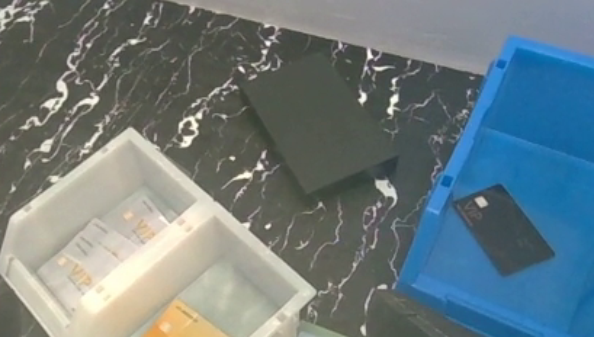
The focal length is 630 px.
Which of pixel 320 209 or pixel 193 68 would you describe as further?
pixel 193 68

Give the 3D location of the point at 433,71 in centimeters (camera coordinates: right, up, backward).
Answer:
(14.6, 10.4, -73.2)

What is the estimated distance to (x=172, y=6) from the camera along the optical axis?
0.799 m

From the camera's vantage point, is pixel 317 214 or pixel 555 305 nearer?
pixel 555 305

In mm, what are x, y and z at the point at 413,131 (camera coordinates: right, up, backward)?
(116, 37, -682)

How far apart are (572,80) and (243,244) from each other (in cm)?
32.0

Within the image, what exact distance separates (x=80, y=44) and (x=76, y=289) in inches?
13.41

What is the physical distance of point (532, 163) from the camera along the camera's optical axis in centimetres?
65.0

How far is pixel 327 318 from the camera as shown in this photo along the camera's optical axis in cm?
56.2

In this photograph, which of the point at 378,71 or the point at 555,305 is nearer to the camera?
the point at 555,305

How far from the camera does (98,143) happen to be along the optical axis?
2.222 feet

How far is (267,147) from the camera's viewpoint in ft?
2.203

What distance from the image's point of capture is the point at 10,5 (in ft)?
2.659

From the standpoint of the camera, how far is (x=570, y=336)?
1.620ft

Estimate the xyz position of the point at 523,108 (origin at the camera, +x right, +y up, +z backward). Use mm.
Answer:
(209, 55, -636)

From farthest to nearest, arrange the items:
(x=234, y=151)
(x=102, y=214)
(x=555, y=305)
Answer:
1. (x=234, y=151)
2. (x=102, y=214)
3. (x=555, y=305)

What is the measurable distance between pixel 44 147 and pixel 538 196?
1.670 ft

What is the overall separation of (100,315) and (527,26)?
497mm

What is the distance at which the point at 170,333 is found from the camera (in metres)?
0.546

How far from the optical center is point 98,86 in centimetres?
72.4

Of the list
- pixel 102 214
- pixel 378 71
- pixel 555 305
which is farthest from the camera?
pixel 378 71

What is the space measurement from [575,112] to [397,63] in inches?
7.84
